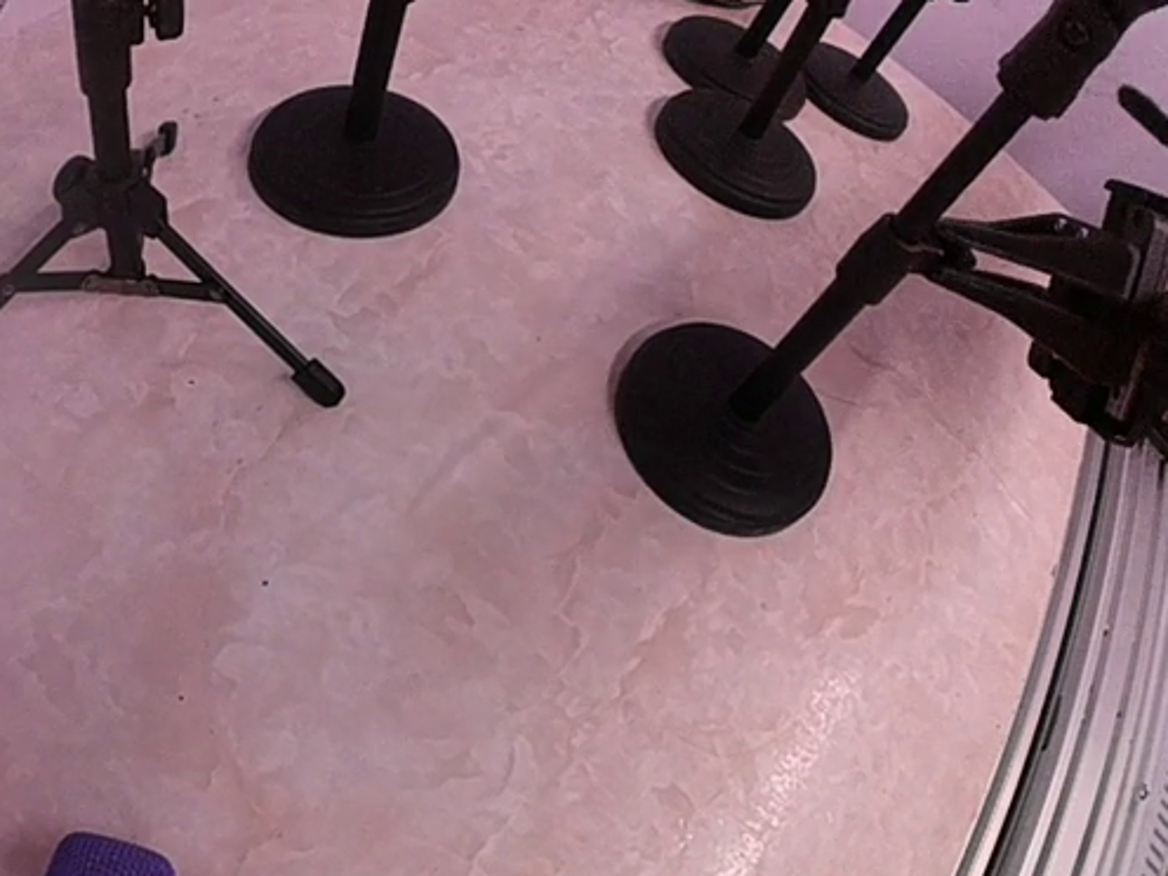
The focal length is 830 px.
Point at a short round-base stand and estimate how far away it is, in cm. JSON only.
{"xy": [740, 476], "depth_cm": 36.6}
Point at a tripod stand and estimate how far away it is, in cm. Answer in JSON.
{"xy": [102, 191], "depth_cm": 26.3}
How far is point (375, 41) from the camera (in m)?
0.321
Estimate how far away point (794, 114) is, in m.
0.535
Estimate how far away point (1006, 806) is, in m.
0.361
